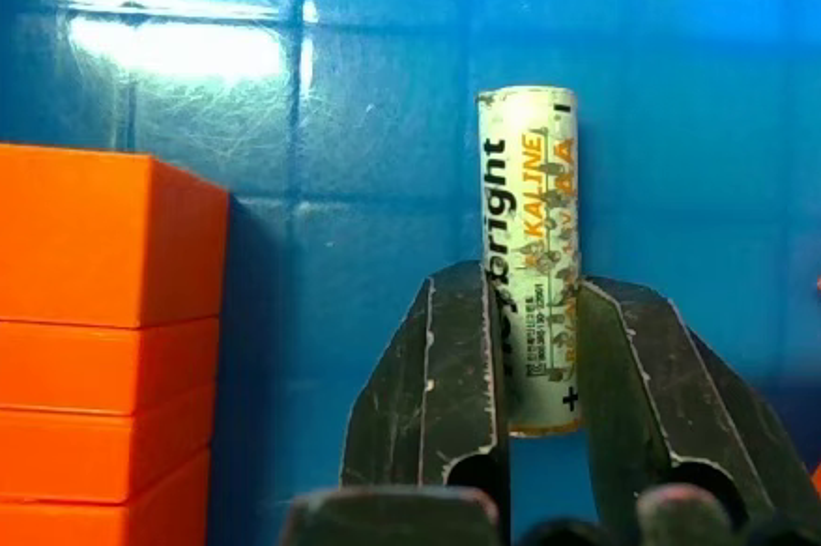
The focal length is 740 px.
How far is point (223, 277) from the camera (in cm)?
11.7
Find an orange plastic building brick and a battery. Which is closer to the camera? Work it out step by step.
Orange plastic building brick: pixel (28, 234), depth ≈ 8.4 cm
Battery: pixel (528, 122), depth ≈ 10.5 cm
Comparison: 8.4 < 10.5
Closer to the camera: orange plastic building brick
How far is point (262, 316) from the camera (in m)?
0.117
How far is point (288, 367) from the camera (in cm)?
11.7
